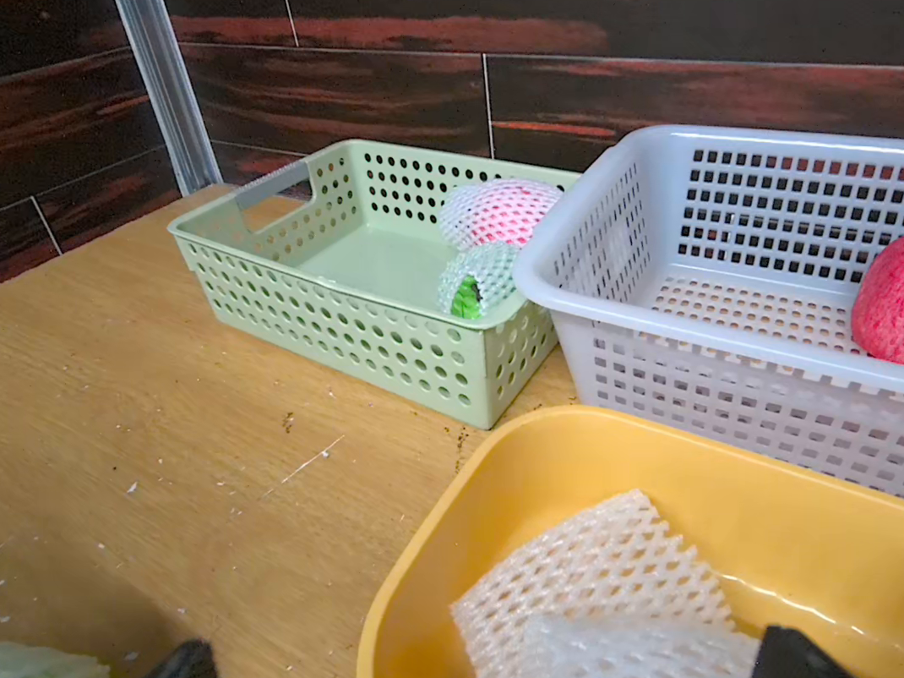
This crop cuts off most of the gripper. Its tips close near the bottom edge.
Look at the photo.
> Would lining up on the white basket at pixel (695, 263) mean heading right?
yes
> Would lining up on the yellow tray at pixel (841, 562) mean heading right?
yes
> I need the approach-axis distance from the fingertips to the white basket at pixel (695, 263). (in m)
about 0.388 m
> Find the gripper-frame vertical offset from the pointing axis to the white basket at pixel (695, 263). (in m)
down by 0.069 m
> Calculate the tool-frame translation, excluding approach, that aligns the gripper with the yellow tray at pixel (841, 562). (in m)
right by 0.156 m, down by 0.101 m
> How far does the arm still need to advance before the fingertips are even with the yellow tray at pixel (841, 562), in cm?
about 11.8 cm
